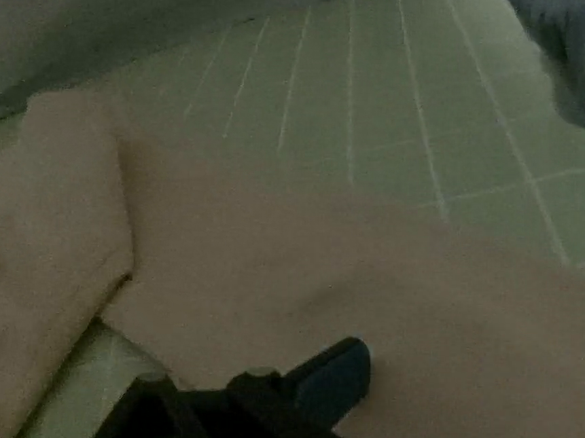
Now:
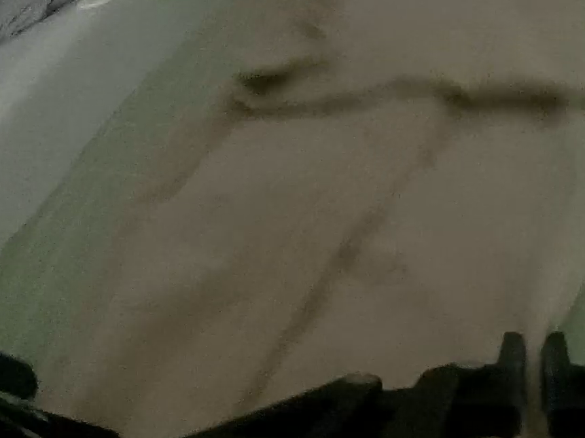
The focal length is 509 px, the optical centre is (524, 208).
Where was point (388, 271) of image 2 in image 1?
out of view
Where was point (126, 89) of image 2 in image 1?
out of view
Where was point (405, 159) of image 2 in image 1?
out of view
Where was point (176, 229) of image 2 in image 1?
out of view
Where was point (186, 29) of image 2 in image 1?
out of view
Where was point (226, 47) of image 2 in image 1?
out of view
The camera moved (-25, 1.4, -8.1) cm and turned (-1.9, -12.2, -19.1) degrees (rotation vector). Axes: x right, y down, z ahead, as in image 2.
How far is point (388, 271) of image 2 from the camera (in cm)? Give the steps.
Same point in image 1: out of view, so can't triangulate
Depth by eye ≈ 18.8 cm
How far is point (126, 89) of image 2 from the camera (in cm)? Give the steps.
Same point in image 1: out of view, so can't triangulate
Depth by eye ≈ 30.7 cm
